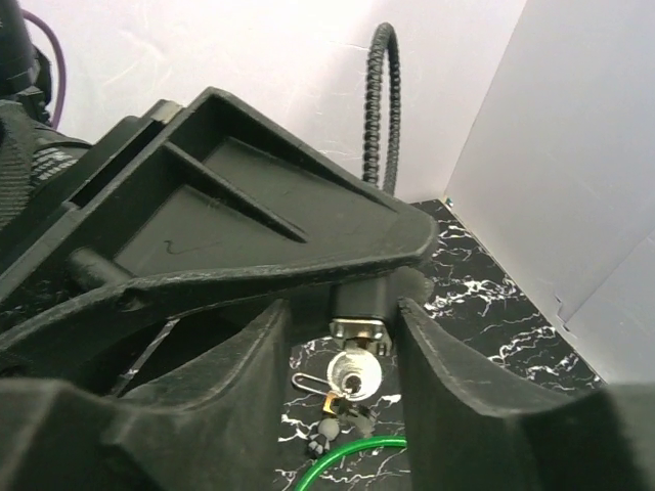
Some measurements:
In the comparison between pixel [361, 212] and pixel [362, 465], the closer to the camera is pixel [361, 212].
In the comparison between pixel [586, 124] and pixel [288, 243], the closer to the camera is pixel [288, 243].
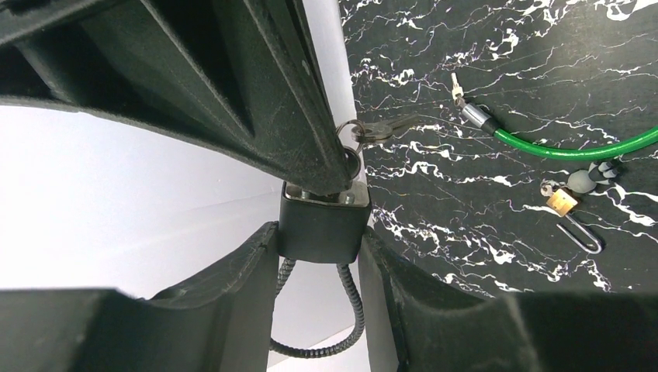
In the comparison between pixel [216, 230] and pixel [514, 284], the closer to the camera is pixel [514, 284].
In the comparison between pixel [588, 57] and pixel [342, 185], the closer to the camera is pixel [342, 185].
